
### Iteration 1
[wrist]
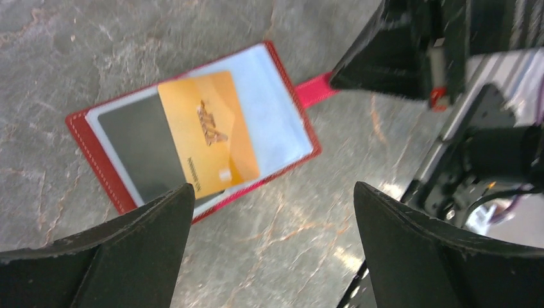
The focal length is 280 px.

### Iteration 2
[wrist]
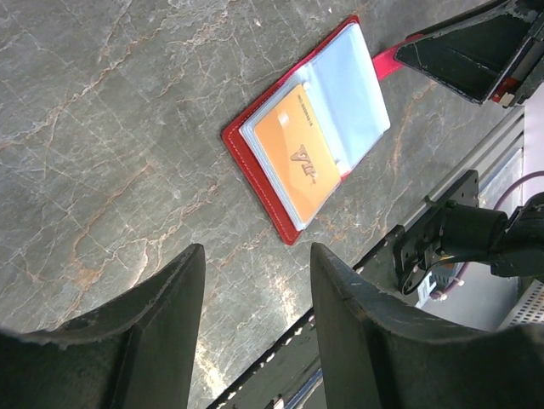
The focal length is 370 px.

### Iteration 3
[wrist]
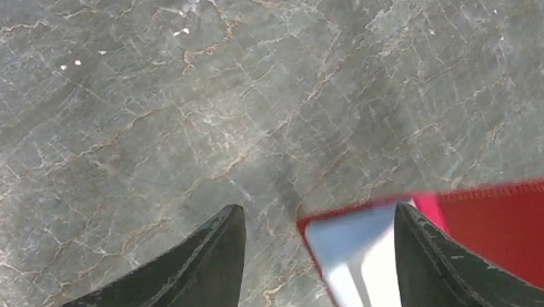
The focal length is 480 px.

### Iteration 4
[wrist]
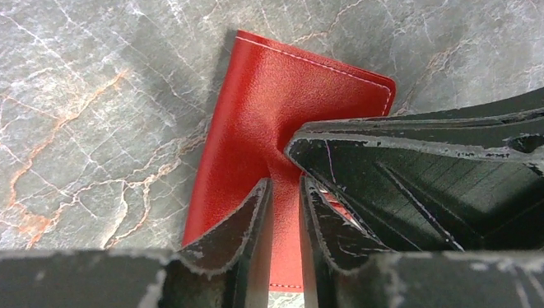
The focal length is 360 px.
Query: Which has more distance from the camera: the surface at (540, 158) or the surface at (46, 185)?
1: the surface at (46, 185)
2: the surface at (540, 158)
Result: 1
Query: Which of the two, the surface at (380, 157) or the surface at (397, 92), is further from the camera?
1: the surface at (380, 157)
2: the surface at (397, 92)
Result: 2
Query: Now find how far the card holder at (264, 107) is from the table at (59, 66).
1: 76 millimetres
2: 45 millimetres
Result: 1
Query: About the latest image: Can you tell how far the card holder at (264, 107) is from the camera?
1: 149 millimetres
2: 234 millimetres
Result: 1
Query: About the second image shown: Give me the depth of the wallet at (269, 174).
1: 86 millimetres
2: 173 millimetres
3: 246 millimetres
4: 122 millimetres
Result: 3
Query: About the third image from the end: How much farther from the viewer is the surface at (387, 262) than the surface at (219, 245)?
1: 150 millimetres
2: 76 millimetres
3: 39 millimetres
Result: 1
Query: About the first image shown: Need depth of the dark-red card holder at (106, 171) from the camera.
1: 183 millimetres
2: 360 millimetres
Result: 1
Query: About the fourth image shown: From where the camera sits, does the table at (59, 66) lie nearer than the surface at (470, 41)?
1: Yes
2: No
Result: 1
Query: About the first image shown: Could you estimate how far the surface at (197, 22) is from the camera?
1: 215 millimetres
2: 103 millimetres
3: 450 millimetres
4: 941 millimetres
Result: 1
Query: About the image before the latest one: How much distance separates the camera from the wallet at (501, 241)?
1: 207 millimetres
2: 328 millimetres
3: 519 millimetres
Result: 1
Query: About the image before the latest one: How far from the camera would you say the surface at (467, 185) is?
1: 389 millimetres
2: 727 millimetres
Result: 1
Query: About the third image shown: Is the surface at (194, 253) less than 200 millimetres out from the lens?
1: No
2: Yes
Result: 2
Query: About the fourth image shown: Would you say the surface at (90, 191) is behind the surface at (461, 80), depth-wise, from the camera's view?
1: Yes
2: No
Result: 2
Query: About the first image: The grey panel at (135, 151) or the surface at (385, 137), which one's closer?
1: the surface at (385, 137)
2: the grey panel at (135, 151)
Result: 2
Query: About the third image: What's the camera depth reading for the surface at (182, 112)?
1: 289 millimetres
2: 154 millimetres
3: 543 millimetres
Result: 1
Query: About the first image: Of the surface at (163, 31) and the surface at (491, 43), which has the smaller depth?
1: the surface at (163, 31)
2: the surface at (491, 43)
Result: 2
